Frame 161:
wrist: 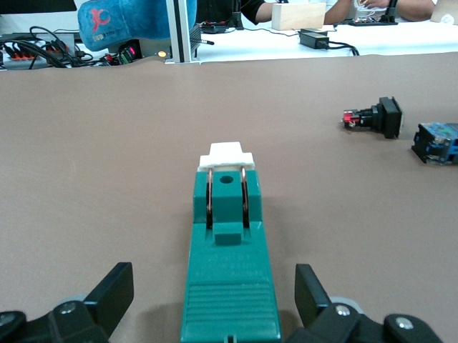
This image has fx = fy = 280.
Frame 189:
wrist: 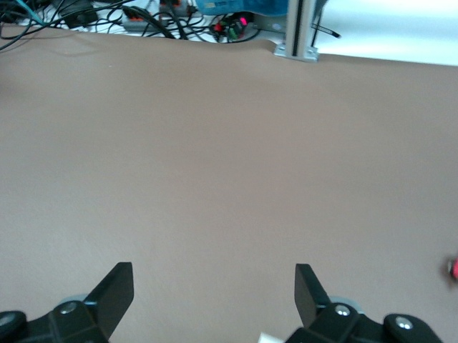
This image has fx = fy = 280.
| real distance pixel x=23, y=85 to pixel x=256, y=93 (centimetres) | 46.0 |
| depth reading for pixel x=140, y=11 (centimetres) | 60.8 |
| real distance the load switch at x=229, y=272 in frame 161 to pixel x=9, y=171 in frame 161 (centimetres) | 26.8 |
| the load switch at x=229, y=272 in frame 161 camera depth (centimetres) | 14.0 |
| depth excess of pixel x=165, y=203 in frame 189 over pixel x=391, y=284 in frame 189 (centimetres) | 7.7 |
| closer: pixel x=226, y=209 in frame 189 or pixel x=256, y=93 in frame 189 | pixel x=226, y=209 in frame 189 |
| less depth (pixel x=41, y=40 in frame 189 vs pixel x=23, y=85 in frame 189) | pixel x=23, y=85 in frame 189 |
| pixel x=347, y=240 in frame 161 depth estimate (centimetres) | 19.5 |
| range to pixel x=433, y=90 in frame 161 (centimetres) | 45.4 |
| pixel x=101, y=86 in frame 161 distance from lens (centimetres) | 51.0 |
